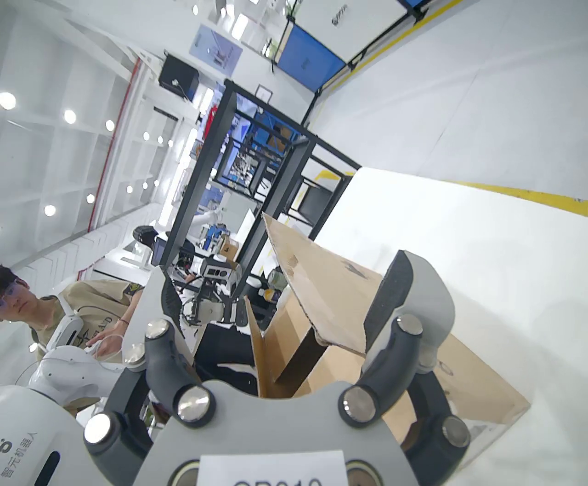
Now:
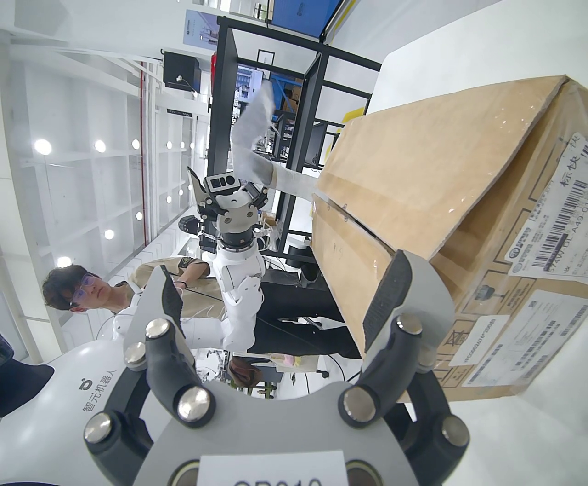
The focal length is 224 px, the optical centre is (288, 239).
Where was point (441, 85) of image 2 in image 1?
[400, 224]
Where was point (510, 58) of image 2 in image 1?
[455, 241]
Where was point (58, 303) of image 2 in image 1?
out of view
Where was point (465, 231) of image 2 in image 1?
hidden
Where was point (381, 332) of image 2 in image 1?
on the gripper
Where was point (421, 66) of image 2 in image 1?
[390, 194]
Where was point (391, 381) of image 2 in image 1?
on the gripper
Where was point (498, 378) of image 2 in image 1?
out of view
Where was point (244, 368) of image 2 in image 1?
hidden
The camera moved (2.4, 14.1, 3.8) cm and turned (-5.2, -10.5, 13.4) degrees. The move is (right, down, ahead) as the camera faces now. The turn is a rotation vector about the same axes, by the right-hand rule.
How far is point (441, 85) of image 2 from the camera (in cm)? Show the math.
In image 1: (400, 224)
Lens distortion: too large to triangulate
Depth ≈ 37.3 cm
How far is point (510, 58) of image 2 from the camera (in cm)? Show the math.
In image 1: (455, 241)
Lens distortion: too large to triangulate
Depth ≈ 24.8 cm
